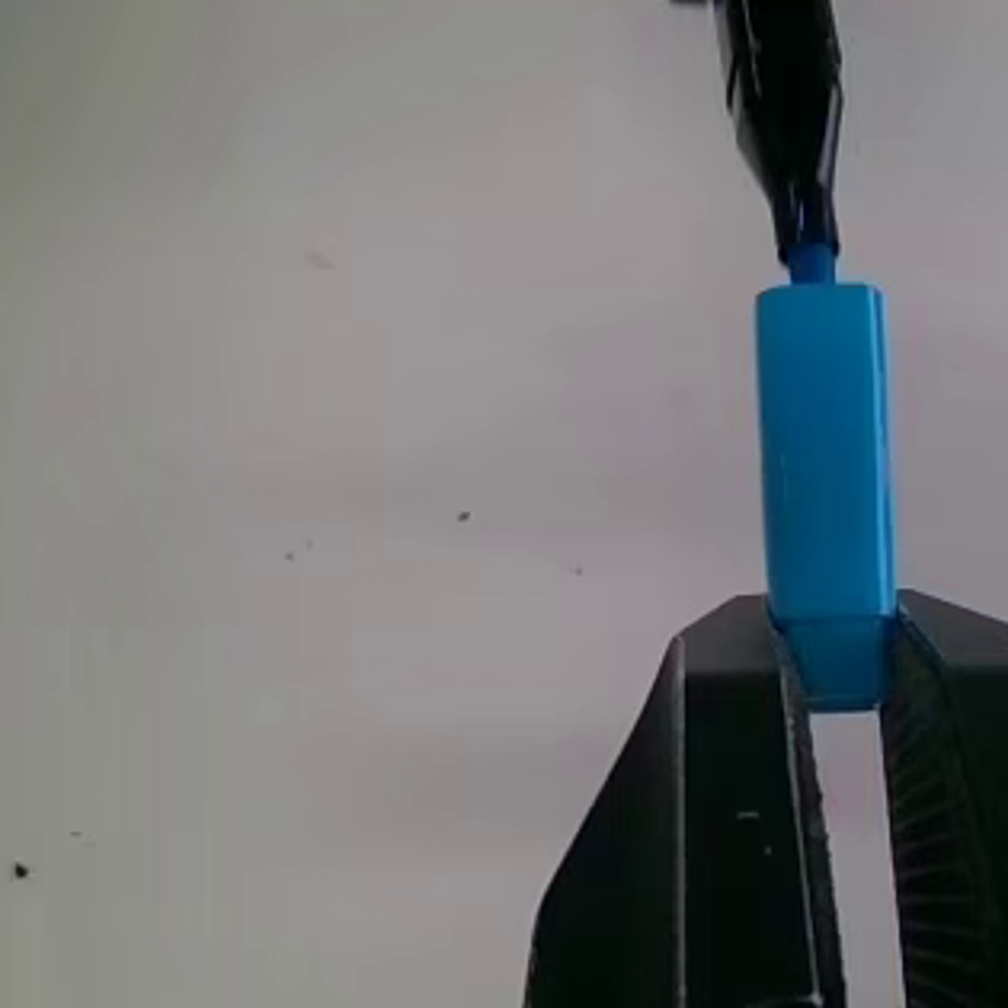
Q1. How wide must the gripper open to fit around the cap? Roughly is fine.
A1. Around 10 mm

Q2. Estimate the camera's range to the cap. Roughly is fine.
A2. Around 100 mm

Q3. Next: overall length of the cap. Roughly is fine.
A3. Around 35 mm

